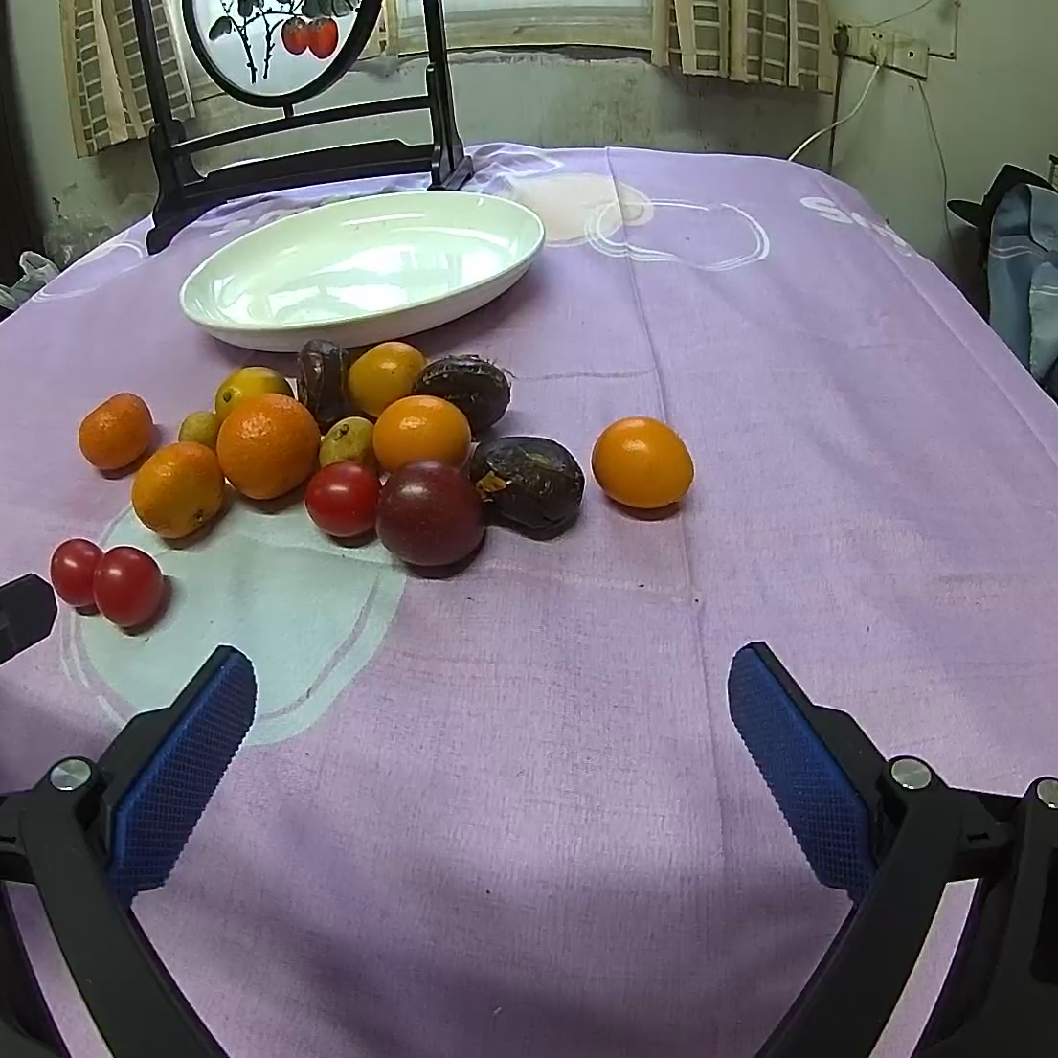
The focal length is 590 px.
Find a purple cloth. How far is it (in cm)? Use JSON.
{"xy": [492, 831], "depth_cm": 14.2}
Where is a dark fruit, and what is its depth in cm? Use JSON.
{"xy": [529, 482], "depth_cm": 20.7}
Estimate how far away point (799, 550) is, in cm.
20.1
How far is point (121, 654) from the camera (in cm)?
18.8
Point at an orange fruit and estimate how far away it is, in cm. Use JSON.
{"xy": [269, 438], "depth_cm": 22.6}
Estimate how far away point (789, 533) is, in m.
0.208
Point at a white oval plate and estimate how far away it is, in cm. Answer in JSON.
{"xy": [371, 270], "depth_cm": 40.8}
